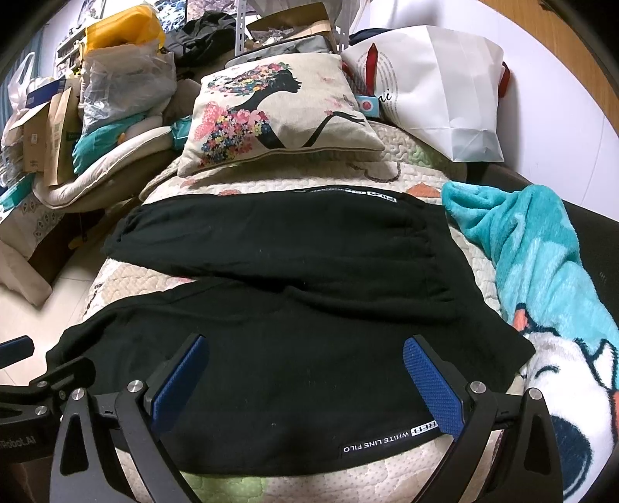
### Can you tell if the spot at pixel (181,360) is more than 120 mm away from the camera?
1: Yes
2: No
2

### I'm wondering how far the spot at pixel (443,423) is from the spot at pixel (181,360).
1: 50 mm
2: 107 mm
2

### Determine whether the spot at pixel (227,197) is located at a distance greater than 200 mm from the camera.
1: No
2: Yes
2

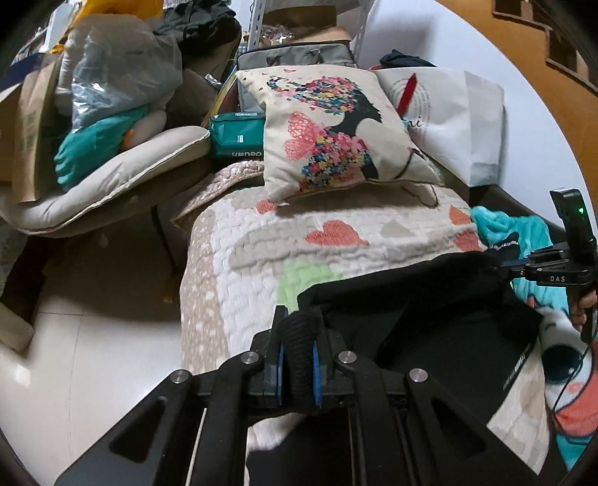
### Can you tell if the spot at pixel (292,287) is more than 530 mm away from the camera?
1: Yes
2: No
2

### I'm wondering how far the spot at pixel (280,251) is from the spot at pixel (313,108).
1: 446 mm
2: 257 mm
2

### Determine whether the spot at pixel (280,251) is located at a distance greater than 700 mm from the camera.
1: Yes
2: No
2

